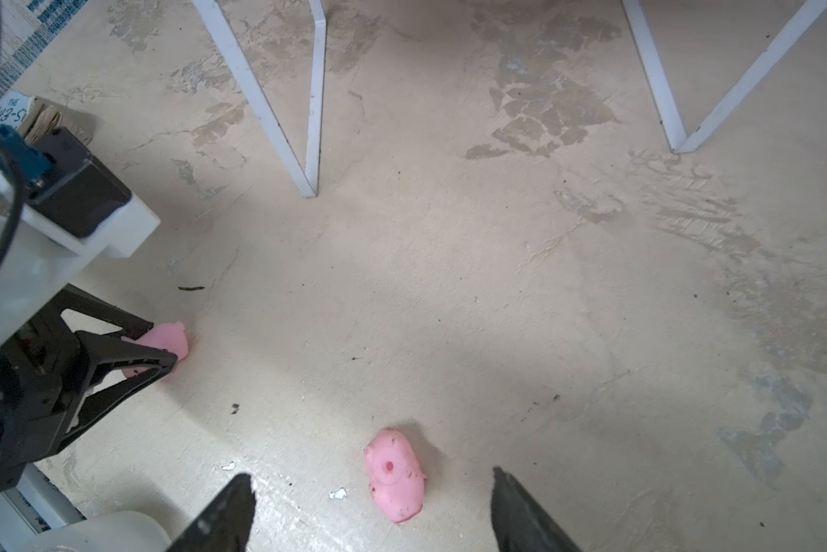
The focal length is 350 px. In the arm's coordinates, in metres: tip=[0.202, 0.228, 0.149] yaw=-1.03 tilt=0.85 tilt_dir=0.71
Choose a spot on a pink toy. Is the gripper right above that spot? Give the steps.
Pink toy: pixel (393, 466)
Going straight down, the gripper lands at: (404, 470)
Gap right in the image ≈ -0.007 m
Gap up in the image ≈ 0.002 m
Image right, in the arm's axes = (cos(yaw), sin(yaw)) = (cos(-1.03), sin(-1.03)) = (0.515, -0.857)
Image up, in the arm's axes = (-sin(yaw), cos(yaw)) = (0.857, 0.515)
Move = gap right × image right + gap up × image up = -0.007 × (0.515, -0.857) + 0.002 × (0.857, 0.515) = (-0.002, 0.007) m
New position = tip + move = (0.202, 0.228) + (-0.002, 0.007) = (0.200, 0.235) m
Length of the move = √((-0.002)² + 0.007²) = 0.007 m
Lined up (within 0.02 m)? 0.007 < 0.02, so yes
